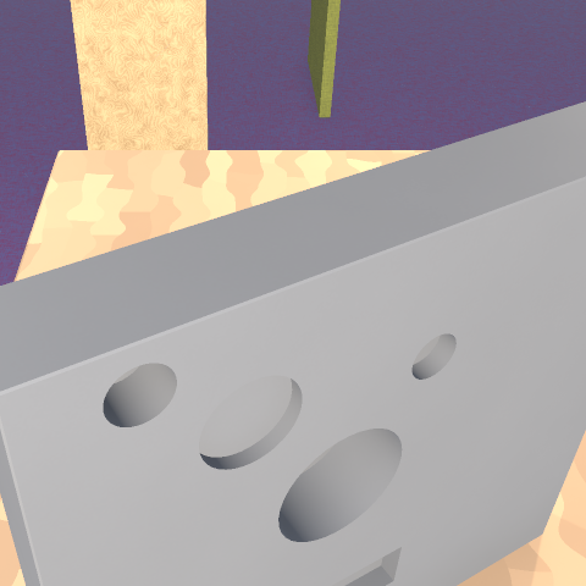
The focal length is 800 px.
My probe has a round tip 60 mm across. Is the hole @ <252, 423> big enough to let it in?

No

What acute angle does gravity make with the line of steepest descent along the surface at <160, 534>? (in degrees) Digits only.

0

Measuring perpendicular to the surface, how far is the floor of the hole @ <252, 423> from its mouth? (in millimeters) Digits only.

4

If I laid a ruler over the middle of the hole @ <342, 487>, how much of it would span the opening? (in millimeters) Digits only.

42

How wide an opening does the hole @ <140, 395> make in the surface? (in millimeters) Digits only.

16

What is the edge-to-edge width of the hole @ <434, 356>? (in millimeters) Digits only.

15

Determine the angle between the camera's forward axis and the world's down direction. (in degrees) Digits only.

52

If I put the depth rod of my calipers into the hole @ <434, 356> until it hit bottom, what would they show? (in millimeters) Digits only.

6

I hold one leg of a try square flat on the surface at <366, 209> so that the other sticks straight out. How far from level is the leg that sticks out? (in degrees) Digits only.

90

